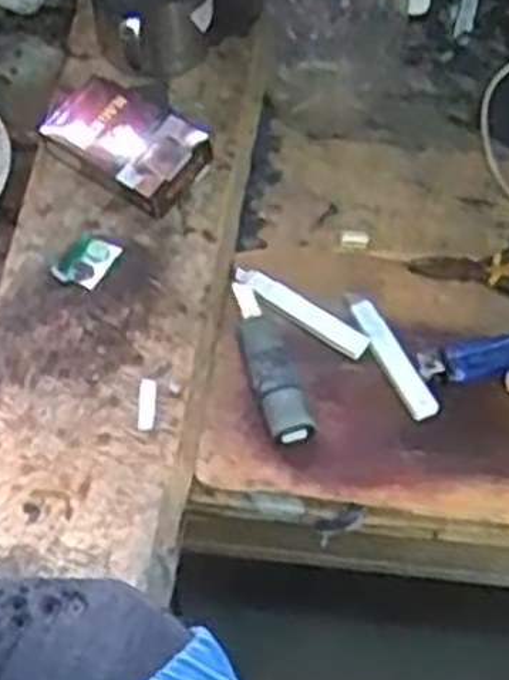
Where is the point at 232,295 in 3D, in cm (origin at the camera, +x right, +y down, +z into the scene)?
(-1.3, -2.6, 63.5)

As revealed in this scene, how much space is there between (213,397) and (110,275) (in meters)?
0.10

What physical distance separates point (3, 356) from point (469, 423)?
267 mm

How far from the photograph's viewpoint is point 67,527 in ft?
1.78

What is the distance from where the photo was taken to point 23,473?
0.56 metres

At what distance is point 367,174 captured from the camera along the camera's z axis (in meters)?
0.71

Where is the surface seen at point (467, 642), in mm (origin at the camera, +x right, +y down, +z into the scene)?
(247, 351, 1212)

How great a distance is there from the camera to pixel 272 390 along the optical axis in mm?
593

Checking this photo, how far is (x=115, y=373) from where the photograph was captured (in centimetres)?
59.5

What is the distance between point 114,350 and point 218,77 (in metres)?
0.22

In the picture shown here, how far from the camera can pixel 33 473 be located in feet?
1.84

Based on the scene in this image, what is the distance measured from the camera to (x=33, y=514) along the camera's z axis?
0.55 meters

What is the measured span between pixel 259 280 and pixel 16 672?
10.81 inches

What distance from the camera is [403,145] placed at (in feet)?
2.37

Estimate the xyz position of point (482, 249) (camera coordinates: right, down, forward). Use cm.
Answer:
(14.3, -5.6, 67.5)

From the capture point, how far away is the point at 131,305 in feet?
2.05
